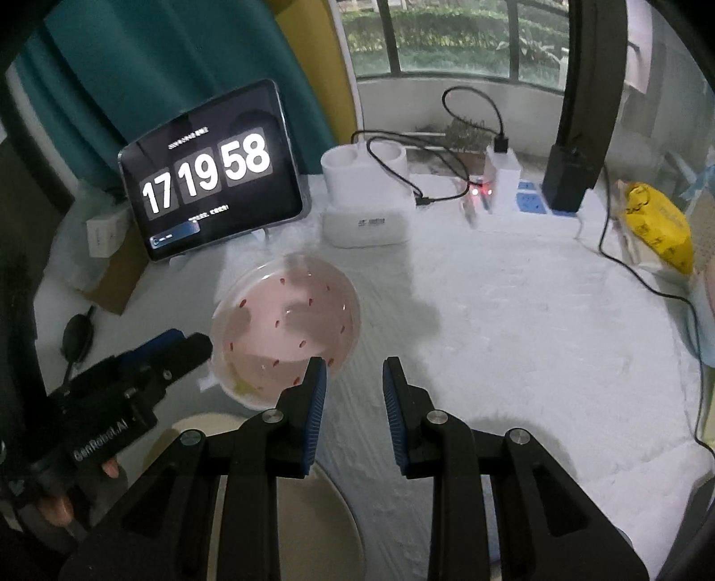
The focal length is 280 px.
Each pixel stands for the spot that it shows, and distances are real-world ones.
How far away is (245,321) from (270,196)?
0.153m

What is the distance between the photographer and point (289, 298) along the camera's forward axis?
23.8 cm

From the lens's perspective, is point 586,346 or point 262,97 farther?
point 262,97

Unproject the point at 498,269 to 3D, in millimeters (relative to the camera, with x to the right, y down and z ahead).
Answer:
(140, -21, 239)

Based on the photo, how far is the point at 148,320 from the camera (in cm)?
28.5

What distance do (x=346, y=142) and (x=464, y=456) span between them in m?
0.331

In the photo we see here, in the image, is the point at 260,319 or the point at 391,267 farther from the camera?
the point at 391,267

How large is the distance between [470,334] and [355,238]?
0.493 feet

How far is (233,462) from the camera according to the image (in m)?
0.056

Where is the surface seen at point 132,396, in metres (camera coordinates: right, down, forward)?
(-0.091, 0.043, 0.079)

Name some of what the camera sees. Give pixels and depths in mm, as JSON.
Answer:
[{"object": "clock tablet", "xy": [210, 174], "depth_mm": 275}, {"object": "white cloth", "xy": [514, 335], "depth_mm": 202}]

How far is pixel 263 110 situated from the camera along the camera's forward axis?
0.245 meters

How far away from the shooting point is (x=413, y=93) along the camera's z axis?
132.1 centimetres

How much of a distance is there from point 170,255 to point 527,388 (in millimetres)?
434

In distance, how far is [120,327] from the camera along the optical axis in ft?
0.951

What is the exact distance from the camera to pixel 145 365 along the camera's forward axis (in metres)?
0.107

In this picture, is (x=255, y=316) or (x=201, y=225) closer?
(x=255, y=316)

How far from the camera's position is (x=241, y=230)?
31.1 cm
